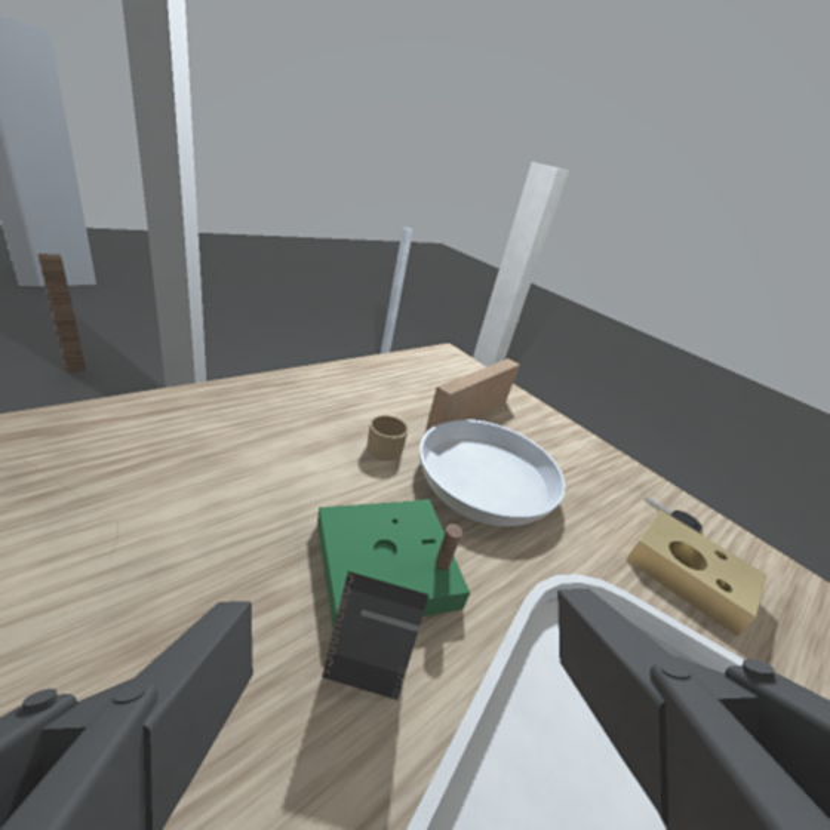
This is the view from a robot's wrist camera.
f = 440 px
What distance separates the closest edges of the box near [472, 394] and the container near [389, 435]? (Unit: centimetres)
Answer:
Approximately 4.4 cm
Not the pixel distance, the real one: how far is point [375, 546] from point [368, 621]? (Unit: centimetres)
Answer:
Approximately 7.5 cm
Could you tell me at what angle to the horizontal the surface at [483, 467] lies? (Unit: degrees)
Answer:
Approximately 0 degrees
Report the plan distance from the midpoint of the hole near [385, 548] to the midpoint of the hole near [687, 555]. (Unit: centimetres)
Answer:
Approximately 24.0 cm
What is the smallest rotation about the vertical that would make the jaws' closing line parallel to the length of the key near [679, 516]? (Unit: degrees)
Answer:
Approximately 26 degrees
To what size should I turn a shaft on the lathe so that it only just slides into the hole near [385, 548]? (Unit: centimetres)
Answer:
Approximately 1.6 cm
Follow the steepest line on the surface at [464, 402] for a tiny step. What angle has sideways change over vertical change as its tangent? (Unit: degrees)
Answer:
Approximately 0 degrees
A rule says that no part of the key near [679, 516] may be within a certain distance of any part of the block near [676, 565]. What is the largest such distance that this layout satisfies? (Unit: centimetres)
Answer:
Approximately 2.8 cm
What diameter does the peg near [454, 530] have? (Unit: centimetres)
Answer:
Approximately 1.1 cm
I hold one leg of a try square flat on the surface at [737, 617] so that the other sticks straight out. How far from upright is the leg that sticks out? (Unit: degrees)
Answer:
Approximately 89 degrees
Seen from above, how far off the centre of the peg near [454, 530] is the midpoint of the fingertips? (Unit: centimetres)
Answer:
Approximately 13.4 cm
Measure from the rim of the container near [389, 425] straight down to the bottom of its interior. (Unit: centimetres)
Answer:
Approximately 2.3 cm
